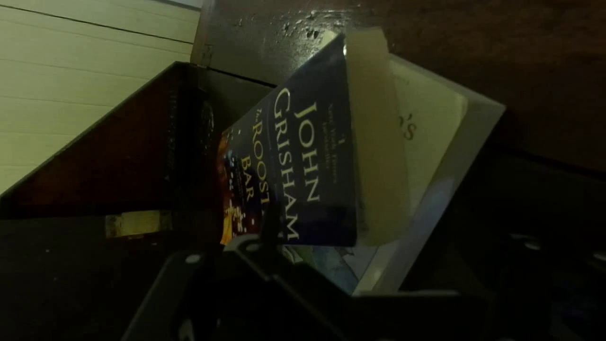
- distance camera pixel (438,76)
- 0.173 m.
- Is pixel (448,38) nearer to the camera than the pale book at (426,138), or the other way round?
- The pale book at (426,138).
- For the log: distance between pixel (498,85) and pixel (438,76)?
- 0.027 m.
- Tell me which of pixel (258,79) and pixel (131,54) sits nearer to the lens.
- Pixel (258,79).
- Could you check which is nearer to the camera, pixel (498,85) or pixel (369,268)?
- Pixel (498,85).
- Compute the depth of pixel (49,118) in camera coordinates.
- 0.855 m.
